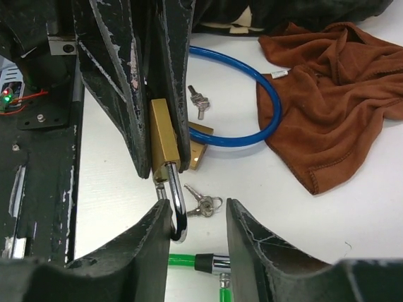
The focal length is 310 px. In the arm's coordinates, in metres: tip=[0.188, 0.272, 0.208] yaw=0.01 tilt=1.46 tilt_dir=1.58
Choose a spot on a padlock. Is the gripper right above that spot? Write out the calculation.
Padlock: pixel (162, 137)
Where the gripper would land: (196, 289)
Offset right in the picture ≈ -0.017 m
Offset up in the picture ≈ 0.020 m
Picture right, in the arm's axes = (cos(yaw), sin(yaw)) = (cos(0.01), sin(0.01)) = (1.000, 0.010)
Picture up, in the arm's axes = (-sin(yaw), cos(yaw)) = (-0.010, 1.000)
Move = offset right × picture right + offset up × picture up = -0.017 × (1.000, 0.010) + 0.020 × (-0.010, 1.000) = (-0.017, 0.020) m
Goal = tip + move = (0.188, 0.272) + (-0.017, 0.020) = (0.171, 0.292) m
Distance to move = √((-0.017)² + 0.020²) = 0.026 m
Lined up (within 0.02 m)? 0.026 ≥ 0.02, so no
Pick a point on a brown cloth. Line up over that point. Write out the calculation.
Brown cloth: pixel (356, 92)
Where the gripper would land: (196, 289)
Offset right in the picture ≈ 0.223 m
Offset up in the picture ≈ 0.257 m
Picture right, in the arm's axes = (cos(yaw), sin(yaw)) = (cos(0.01), sin(0.01)) = (1.000, 0.010)
Picture up, in the arm's axes = (-sin(yaw), cos(yaw)) = (-0.010, 1.000)
Move = offset right × picture right + offset up × picture up = 0.223 × (1.000, 0.010) + 0.257 × (-0.010, 1.000) = (0.220, 0.259) m
Goal = tip + move = (0.188, 0.272) + (0.220, 0.259) = (0.408, 0.531) m
Distance to move = √(0.220² + 0.259²) = 0.340 m
Lined up before the move (within 0.02 m)? 0.340 ≥ 0.02, so no
